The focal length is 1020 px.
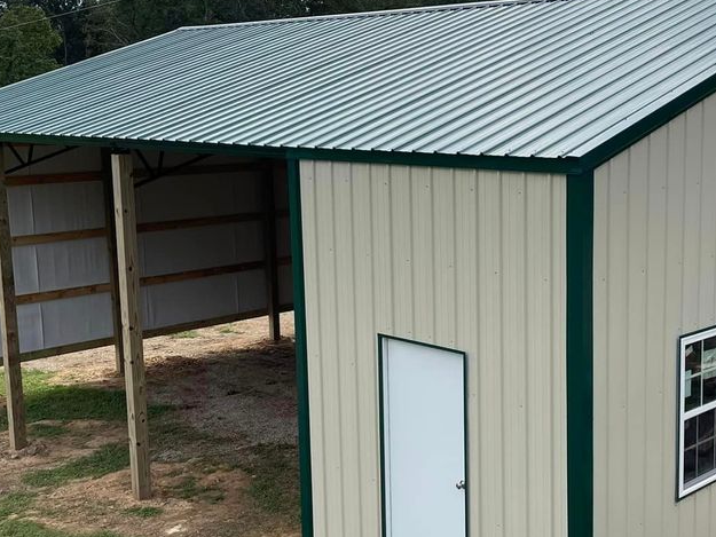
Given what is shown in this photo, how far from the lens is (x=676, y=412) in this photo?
20.8ft

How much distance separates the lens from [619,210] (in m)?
5.72

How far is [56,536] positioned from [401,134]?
4633 mm

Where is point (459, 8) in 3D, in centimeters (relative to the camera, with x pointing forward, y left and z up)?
(1143, -115, 292)

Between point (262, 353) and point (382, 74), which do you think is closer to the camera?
point (382, 74)

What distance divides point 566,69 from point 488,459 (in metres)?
3.03

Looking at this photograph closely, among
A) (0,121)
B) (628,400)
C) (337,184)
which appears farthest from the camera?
(0,121)

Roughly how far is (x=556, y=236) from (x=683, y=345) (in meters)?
1.38

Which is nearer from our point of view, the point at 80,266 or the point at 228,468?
the point at 228,468

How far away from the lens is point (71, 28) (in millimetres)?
62968

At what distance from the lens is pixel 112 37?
175ft

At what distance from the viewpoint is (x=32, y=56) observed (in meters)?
31.1

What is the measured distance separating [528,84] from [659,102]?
150cm

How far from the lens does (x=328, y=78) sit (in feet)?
31.6

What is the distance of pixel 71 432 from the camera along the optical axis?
39.0 ft

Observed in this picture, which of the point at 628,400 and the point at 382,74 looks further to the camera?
the point at 382,74

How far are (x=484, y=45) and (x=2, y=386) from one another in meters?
8.31

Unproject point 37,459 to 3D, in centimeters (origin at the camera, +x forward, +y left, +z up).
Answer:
(1098, 326, -196)

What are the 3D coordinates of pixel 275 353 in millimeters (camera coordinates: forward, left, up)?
(15331, 1192, -1249)

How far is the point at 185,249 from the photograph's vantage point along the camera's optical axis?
47.9 feet

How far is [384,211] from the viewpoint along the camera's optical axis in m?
6.71

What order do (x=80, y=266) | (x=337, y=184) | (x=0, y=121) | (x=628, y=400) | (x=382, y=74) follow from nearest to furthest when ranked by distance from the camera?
(x=628, y=400) < (x=337, y=184) < (x=382, y=74) < (x=0, y=121) < (x=80, y=266)

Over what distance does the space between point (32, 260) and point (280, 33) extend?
4167mm
